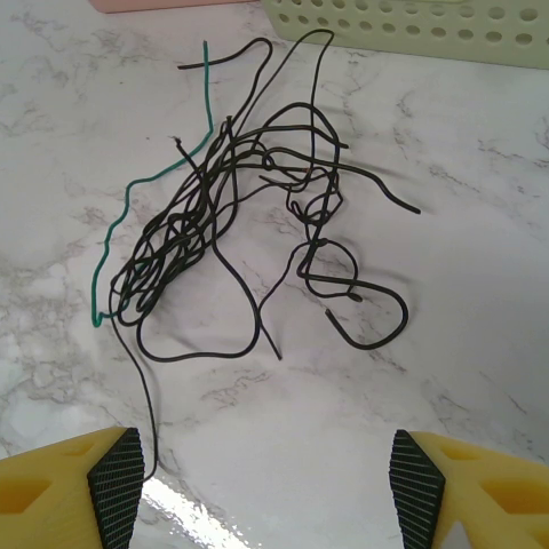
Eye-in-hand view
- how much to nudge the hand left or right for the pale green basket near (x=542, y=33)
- right: 137 mm
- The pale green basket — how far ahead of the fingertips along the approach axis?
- approx. 187 mm
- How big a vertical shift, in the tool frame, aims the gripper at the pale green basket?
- up: 85 mm
